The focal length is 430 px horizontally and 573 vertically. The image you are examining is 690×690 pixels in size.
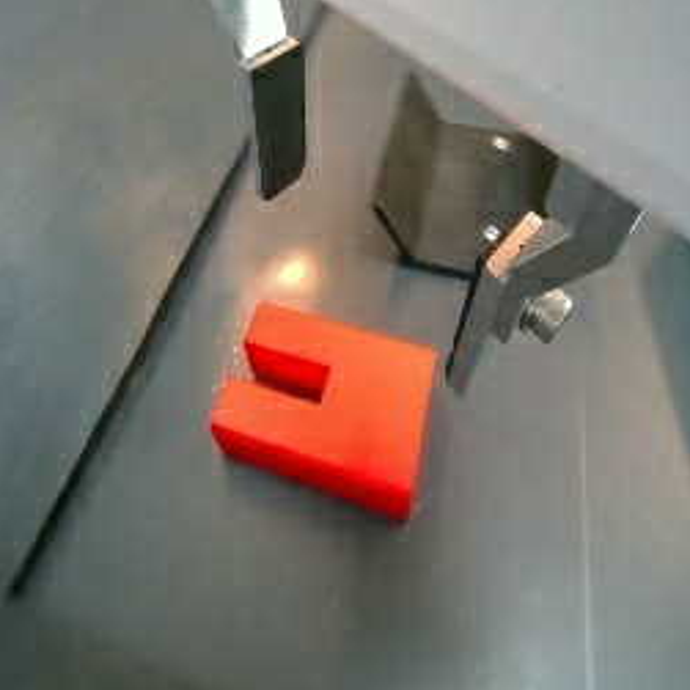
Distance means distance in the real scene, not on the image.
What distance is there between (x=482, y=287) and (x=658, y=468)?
16.7cm

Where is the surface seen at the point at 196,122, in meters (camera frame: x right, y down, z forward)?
(-0.110, -0.123, 0.314)

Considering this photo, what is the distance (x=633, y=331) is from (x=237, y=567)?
0.238m

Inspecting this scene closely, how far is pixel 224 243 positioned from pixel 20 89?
130 mm

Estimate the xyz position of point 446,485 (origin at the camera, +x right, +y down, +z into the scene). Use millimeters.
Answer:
(50, 52, 214)

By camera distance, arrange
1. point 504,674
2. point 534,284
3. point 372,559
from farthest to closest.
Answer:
1. point 372,559
2. point 504,674
3. point 534,284

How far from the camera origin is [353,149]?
345mm

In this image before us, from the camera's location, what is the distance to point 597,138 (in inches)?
2.43

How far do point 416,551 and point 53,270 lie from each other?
22.0 cm

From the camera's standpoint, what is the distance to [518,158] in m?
0.316

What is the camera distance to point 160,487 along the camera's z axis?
0.220 metres

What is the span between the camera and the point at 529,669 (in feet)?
0.578

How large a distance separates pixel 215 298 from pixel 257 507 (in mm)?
113

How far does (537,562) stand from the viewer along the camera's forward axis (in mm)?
195

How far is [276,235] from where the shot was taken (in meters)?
0.303

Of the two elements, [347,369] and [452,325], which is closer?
[347,369]

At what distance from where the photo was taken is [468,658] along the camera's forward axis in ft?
0.587

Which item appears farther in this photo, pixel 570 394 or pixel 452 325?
pixel 452 325

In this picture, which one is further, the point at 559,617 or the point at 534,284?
the point at 559,617

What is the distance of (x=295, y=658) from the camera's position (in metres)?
0.182

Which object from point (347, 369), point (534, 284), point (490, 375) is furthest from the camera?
point (490, 375)

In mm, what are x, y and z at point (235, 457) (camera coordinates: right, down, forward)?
(-58, 45, 226)

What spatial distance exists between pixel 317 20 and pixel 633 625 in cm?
46.2
